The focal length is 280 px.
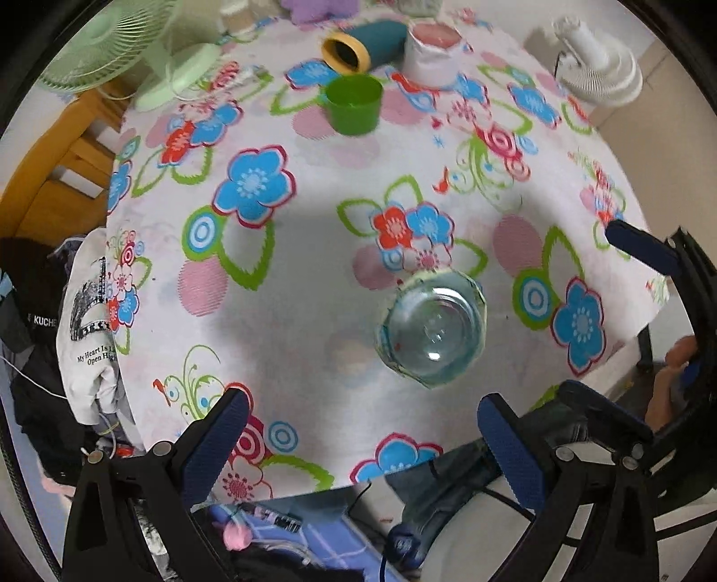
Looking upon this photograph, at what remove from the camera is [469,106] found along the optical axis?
232 millimetres

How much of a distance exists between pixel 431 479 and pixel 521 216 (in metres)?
0.36

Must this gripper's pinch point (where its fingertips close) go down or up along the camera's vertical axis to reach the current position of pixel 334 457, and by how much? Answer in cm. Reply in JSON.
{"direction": "down", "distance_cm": 8.6}

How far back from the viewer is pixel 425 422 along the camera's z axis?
20.8 cm

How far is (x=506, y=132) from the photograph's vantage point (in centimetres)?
22.8

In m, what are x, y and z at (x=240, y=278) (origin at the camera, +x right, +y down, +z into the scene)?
(-0.104, -0.029, 0.221)

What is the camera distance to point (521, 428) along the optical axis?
78 millimetres

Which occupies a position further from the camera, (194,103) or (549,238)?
(194,103)

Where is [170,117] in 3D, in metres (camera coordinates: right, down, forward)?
(-0.272, -0.277, 0.243)

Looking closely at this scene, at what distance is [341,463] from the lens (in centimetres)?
20.6

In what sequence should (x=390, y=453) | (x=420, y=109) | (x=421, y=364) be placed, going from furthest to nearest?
(x=420, y=109), (x=390, y=453), (x=421, y=364)

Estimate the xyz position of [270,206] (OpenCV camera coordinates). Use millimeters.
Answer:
(-82, -96, 226)

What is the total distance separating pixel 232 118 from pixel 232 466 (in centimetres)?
37.2

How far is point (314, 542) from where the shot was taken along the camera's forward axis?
1.629 feet

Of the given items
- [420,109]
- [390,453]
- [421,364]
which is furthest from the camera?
[420,109]

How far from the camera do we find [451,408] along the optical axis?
208 mm

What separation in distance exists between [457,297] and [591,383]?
0.21 m

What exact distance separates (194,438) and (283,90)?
1.147 feet

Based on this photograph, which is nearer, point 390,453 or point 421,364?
point 421,364

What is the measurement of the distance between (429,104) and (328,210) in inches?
6.84

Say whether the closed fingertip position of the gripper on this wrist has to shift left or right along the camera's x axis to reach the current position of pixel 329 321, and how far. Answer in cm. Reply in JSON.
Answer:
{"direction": "left", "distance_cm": 2.5}

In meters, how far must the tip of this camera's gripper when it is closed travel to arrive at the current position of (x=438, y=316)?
0.06

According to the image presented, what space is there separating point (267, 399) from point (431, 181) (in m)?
0.24

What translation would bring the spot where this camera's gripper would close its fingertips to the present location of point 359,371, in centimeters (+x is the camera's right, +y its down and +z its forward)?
(-0.2, 1.1, 8.2)

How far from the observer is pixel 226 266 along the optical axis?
22.2 cm

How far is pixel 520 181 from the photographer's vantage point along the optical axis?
223 mm
